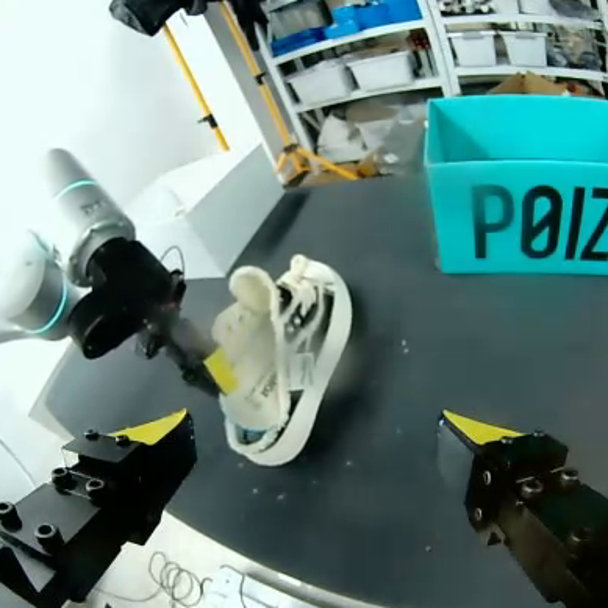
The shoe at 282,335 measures 12.6 cm across.
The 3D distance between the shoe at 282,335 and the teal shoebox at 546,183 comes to 31.0 cm.
